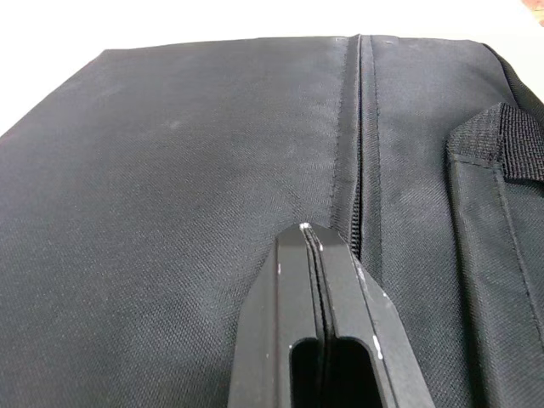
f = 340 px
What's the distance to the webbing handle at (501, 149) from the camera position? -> About 128 millimetres
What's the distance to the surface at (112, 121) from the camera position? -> About 172 millimetres
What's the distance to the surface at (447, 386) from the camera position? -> About 76 millimetres
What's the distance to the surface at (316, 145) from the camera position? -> About 124 millimetres
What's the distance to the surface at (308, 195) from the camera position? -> About 107 millimetres
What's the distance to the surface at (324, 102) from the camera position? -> About 152 millimetres
